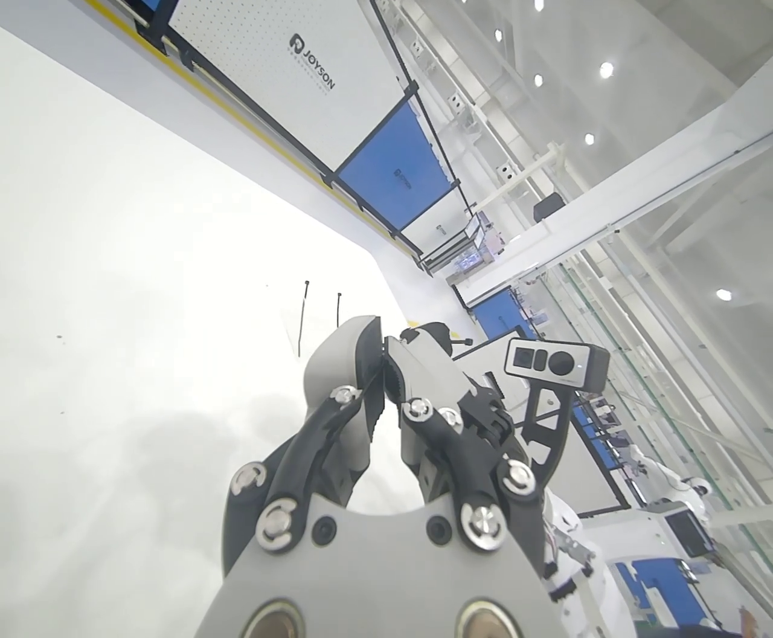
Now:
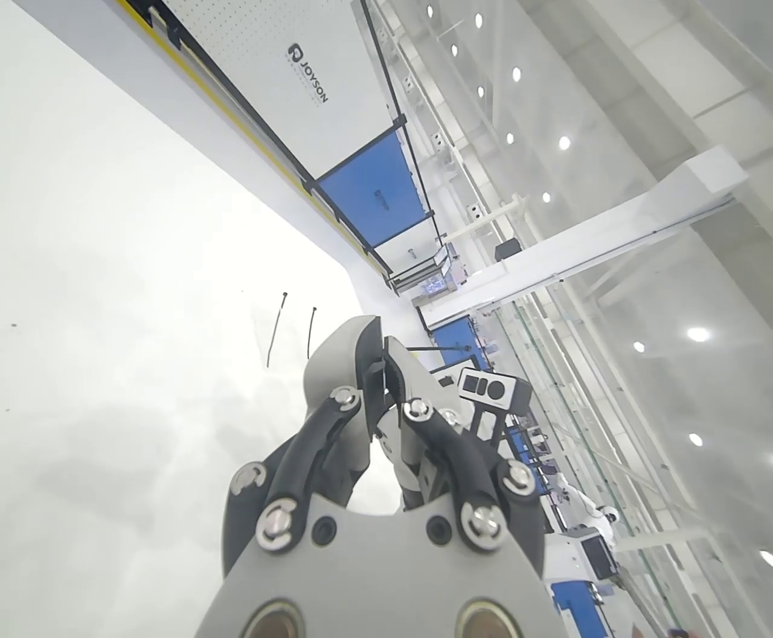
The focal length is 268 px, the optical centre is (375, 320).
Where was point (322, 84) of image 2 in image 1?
[327, 71]
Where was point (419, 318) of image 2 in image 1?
[456, 296]
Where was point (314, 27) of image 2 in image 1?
[309, 9]
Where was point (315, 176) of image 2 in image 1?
[333, 168]
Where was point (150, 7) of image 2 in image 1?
[162, 37]
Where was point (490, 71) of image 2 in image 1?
[506, 9]
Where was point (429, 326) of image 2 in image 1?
[467, 303]
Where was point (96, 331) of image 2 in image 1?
[126, 342]
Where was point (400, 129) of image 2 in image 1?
[412, 99]
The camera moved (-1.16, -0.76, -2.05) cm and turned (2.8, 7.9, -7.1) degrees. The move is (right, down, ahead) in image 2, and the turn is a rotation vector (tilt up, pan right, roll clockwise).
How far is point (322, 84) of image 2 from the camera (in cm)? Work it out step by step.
In image 1: (327, 71)
Lens distortion: small
With the camera's turn undone = (327, 71) rotated by (-2.8, -7.9, 7.1) degrees = (321, 82)
Shift in y = 82 - 84 = -2 px, too small to triangulate
Depth by eye ≈ 168.0 cm
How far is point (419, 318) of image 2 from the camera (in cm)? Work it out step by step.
In image 1: (456, 296)
Lens distortion: small
With the camera's turn undone = (456, 296) rotated by (-2.8, -7.9, 7.1) degrees = (418, 317)
Shift in x = 418 - 419 = -1 px, too small to triangulate
Depth by eye ≈ 385.3 cm
